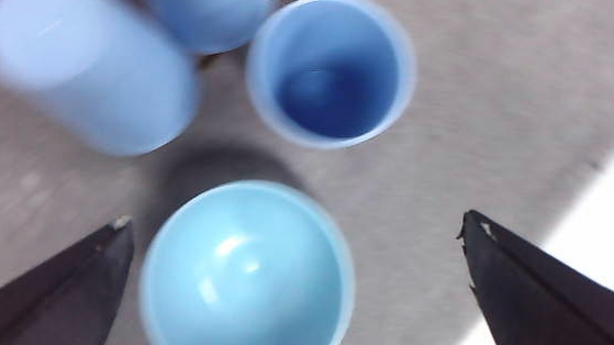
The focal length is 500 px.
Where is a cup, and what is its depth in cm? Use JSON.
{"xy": [248, 278], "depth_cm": 32.7}
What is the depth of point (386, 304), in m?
0.333
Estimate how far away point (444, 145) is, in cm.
34.2
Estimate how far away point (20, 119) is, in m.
0.344
